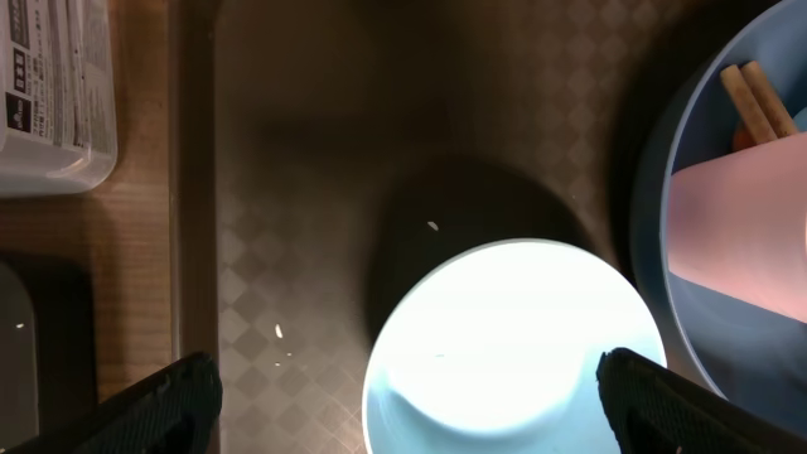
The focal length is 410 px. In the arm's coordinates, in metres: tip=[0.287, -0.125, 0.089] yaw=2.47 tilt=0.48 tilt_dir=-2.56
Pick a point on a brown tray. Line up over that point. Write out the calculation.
Brown tray: at (301, 189)
Where the gripper would land: (371, 300)
Offset right in the picture: about -0.031 m
Offset up in the picture: about 0.051 m
Picture right, in the arm's axes = (cos(yaw), sin(yaw)) = (cos(2.47), sin(2.47)) = (-0.783, 0.622)
Picture up, in the arm's axes = (-sin(yaw), cos(yaw)) = (-0.622, -0.783)
Move = offset right * picture right + offset up * picture up = -0.031 * (-0.783, 0.622) + 0.051 * (-0.622, -0.783) = (-0.007, -0.059) m
Target = tip + move = (0.287, -0.125) + (-0.007, -0.059) = (0.280, -0.184) m
Length of the move = sqrt((-0.007)^2 + (-0.059)^2) = 0.059 m
Lined up to begin with (within 0.02 m)? 0.059 >= 0.02, so no
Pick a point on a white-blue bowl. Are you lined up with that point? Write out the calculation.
White-blue bowl: at (512, 348)
Where the gripper would land: (371, 300)
Offset right in the picture: about 0.068 m
Offset up in the picture: about -0.025 m
Picture right, in the arm's axes = (cos(yaw), sin(yaw)) = (cos(2.47), sin(2.47)) = (-0.783, 0.622)
Picture up, in the arm's axes = (-sin(yaw), cos(yaw)) = (-0.622, -0.783)
Move = offset right * picture right + offset up * picture up = 0.068 * (-0.783, 0.622) + (-0.025) * (-0.622, -0.783) = (-0.038, 0.062) m
Target = tip + move = (0.287, -0.125) + (-0.038, 0.062) = (0.249, -0.063) m
Length of the move = sqrt((-0.038)^2 + 0.062^2) = 0.073 m
Lined up (within 0.02 m)? 0.073 >= 0.02, so no
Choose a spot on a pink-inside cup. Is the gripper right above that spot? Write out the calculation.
Pink-inside cup: at (737, 233)
Where the gripper would land: (371, 300)
Offset right in the picture: about 0.129 m
Offset up in the picture: about 0.032 m
Picture right, in the arm's axes = (cos(yaw), sin(yaw)) = (cos(2.47), sin(2.47)) = (-0.783, 0.622)
Picture up, in the arm's axes = (-sin(yaw), cos(yaw)) = (-0.622, -0.783)
Move = offset right * picture right + offset up * picture up = 0.129 * (-0.783, 0.622) + 0.032 * (-0.622, -0.783) = (-0.121, 0.055) m
Target = tip + move = (0.287, -0.125) + (-0.121, 0.055) = (0.166, -0.070) m
Length of the move = sqrt((-0.121)^2 + 0.055^2) = 0.133 m
Lined up (within 0.02 m)? 0.133 >= 0.02, so no
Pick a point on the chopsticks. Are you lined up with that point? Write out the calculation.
Chopsticks: at (755, 97)
Where the gripper would land: (371, 300)
Offset right in the picture: about 0.185 m
Offset up in the picture: about 0.098 m
Picture right, in the arm's axes = (cos(yaw), sin(yaw)) = (cos(2.47), sin(2.47)) = (-0.783, 0.622)
Picture up, in the arm's axes = (-sin(yaw), cos(yaw)) = (-0.622, -0.783)
Move = offset right * picture right + offset up * picture up = 0.185 * (-0.783, 0.622) + 0.098 * (-0.622, -0.783) = (-0.206, 0.038) m
Target = tip + move = (0.287, -0.125) + (-0.206, 0.038) = (0.081, -0.087) m
Length of the move = sqrt((-0.206)^2 + 0.038^2) = 0.209 m
Lined up (within 0.02 m)? 0.209 >= 0.02, so no
